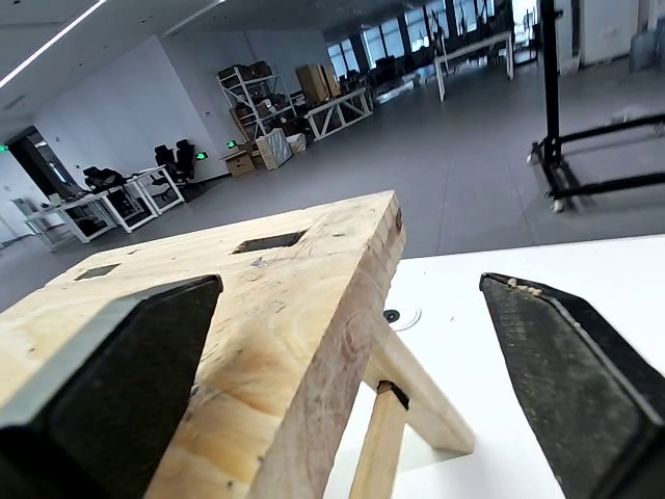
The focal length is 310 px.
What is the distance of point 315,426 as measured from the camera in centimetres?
8.3

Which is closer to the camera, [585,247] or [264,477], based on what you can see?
[264,477]

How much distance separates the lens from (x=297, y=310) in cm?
10.4

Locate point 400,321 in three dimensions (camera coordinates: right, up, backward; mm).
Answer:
(68, -65, -365)

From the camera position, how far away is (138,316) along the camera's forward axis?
0.202 feet

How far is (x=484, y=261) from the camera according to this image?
1.299 feet

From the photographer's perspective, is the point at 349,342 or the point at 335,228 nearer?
the point at 349,342

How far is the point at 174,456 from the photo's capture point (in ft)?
0.216

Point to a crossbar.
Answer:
[379,442]

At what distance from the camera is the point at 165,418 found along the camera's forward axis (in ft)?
0.218

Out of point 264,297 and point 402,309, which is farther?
point 402,309

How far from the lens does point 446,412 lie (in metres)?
0.205

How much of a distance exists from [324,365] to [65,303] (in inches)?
6.60

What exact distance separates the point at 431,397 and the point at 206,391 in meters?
0.151

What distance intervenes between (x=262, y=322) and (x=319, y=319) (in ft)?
0.059

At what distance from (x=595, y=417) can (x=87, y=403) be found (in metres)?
0.084

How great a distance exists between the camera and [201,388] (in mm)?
80

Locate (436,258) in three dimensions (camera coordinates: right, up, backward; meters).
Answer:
(0.131, 0.010, -0.433)
